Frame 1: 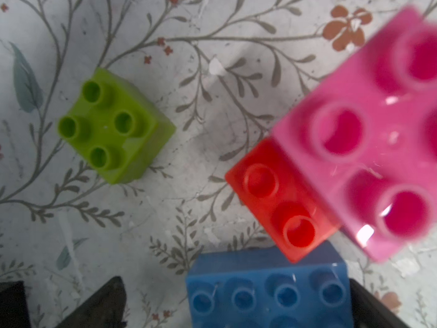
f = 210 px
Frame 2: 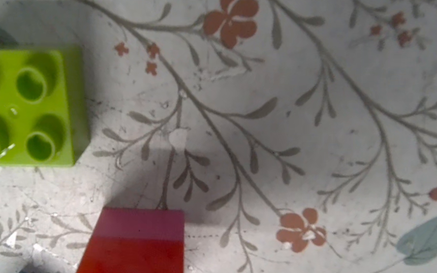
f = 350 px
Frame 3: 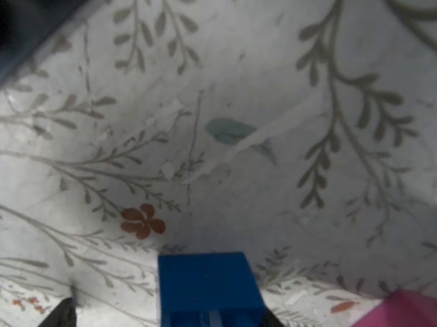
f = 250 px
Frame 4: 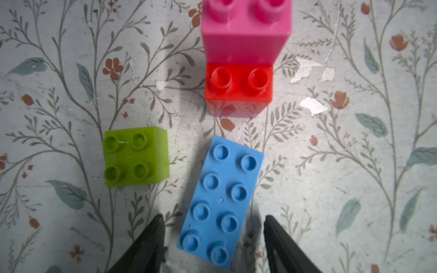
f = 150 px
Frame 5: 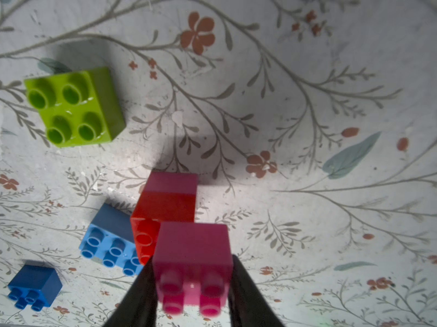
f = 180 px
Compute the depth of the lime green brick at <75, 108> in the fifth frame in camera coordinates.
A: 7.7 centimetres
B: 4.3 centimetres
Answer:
A
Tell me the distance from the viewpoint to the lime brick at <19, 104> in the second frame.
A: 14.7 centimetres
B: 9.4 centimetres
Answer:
B
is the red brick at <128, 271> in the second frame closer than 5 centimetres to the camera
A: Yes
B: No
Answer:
B
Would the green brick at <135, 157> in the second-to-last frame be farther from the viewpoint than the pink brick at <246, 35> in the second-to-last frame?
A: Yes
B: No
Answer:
A
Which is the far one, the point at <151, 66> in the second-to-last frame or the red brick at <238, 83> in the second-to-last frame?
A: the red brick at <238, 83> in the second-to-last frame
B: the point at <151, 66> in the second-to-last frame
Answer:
B
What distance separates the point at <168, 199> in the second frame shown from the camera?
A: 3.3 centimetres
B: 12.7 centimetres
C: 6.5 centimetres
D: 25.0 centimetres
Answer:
B
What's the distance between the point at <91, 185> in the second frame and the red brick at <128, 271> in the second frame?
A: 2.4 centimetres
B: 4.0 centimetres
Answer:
B
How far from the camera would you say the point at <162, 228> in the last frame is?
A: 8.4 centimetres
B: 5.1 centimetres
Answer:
A
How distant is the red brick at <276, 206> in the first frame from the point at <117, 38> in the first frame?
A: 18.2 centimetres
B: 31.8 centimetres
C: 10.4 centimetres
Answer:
C
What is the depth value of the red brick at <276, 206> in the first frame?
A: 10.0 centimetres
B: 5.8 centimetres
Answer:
B
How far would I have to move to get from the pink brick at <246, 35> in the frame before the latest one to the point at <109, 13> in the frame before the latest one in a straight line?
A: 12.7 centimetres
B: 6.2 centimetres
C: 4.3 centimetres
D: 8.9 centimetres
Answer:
A
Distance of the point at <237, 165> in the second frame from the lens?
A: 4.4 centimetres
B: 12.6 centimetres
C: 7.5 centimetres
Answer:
B
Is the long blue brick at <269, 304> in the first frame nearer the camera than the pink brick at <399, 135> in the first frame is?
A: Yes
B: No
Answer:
B
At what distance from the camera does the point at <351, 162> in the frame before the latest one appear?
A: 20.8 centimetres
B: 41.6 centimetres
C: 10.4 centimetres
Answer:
C
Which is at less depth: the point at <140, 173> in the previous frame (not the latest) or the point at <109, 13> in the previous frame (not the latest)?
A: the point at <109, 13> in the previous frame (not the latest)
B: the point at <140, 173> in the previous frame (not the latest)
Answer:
B
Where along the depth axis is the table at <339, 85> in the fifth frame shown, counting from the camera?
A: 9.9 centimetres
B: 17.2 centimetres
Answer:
A
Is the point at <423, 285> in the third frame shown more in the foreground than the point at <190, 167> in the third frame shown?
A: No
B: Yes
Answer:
A
